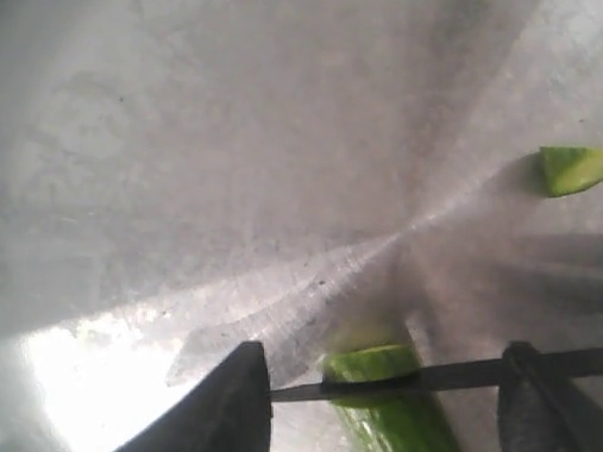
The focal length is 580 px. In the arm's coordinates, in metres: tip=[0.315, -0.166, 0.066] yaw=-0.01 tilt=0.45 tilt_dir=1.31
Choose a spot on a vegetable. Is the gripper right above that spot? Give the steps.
Vegetable: pixel (400, 445)
Where the gripper would land: (370, 360)
Error right in the picture ≈ 0.007 m
Error up in the picture ≈ -0.019 m
Picture right, in the arm's axes = (cos(yaw), sin(yaw)) = (cos(-0.01), sin(-0.01)) = (1.000, -0.010)
Picture up, in the arm's axes = (-sin(yaw), cos(yaw)) = (0.010, 1.000)
Move = error right * picture right + error up * picture up = 0.007 * (1.000, -0.010) + (-0.019) * (0.010, 1.000) = (0.007, -0.019) m
Goal = tip + move = (0.315, -0.166) + (0.007, -0.019) = (0.322, -0.185) m
Distance to move = sqrt(0.007^2 + (-0.019)^2) = 0.02025 m
Lined up (within 0.02 m)? 0.02025 >= 0.02, so no
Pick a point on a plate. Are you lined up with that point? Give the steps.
Plate: pixel (238, 149)
Where the gripper would land: (370, 360)
Error right in the picture ≈ -0.036 m
Error up in the picture ≈ 0.057 m
Picture right, in the arm's axes = (cos(yaw), sin(yaw)) = (cos(-0.01), sin(-0.01)) = (1.000, -0.010)
Picture up, in the arm's axes = (-sin(yaw), cos(yaw)) = (0.010, 1.000)
Move = error right * picture right + error up * picture up = -0.036 * (1.000, -0.010) + 0.057 * (0.010, 1.000) = (-0.035, 0.057) m
Goal = tip + move = (0.315, -0.166) + (-0.035, 0.057) = (0.280, -0.109) m
Distance to move = sqrt((-0.035)^2 + 0.057^2) = 0.067 m
Lined up (within 0.02 m)? 0.067 >= 0.02, so no
